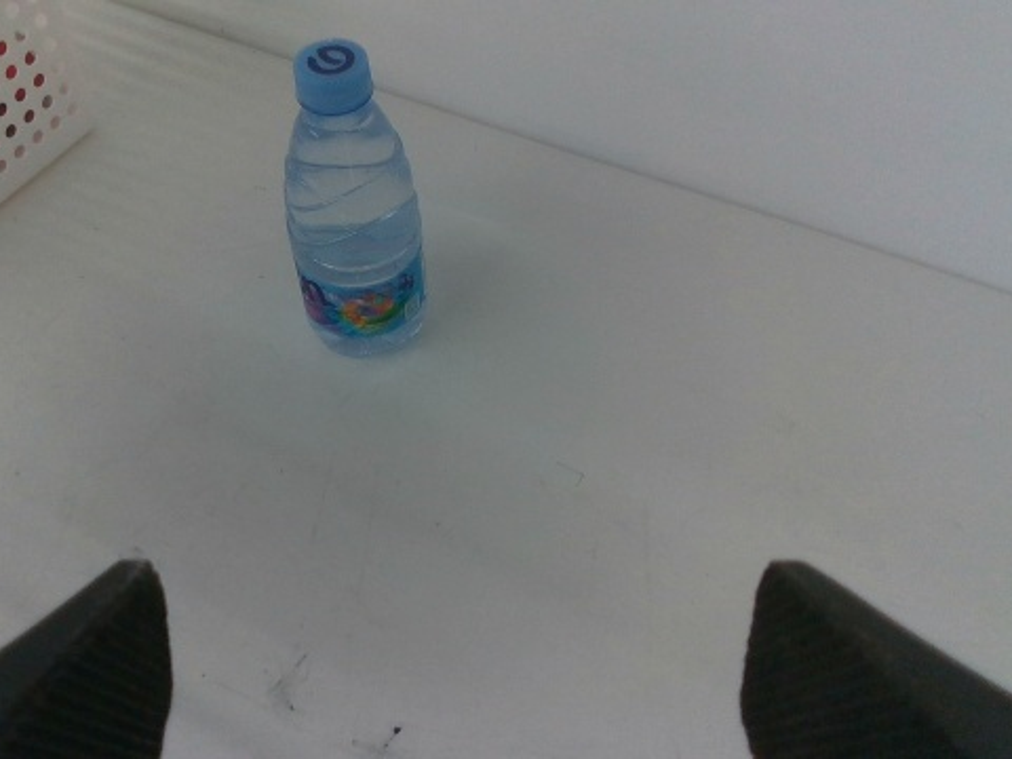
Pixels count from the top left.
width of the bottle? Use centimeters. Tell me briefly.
Around 5.8 cm, I'd say.
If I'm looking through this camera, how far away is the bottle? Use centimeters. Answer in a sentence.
The bottle sits about 43.5 cm away.
